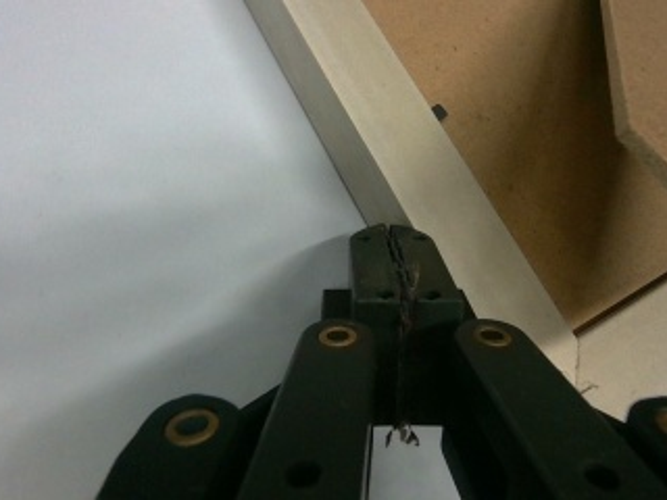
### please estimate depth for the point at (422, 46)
16.2 cm

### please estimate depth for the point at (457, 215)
11.3 cm

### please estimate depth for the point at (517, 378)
6.2 cm

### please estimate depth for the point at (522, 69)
18.0 cm

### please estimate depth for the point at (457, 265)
10.6 cm

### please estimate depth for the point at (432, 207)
10.9 cm

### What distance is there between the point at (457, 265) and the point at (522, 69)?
11.6 cm

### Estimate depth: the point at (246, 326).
12.1 cm

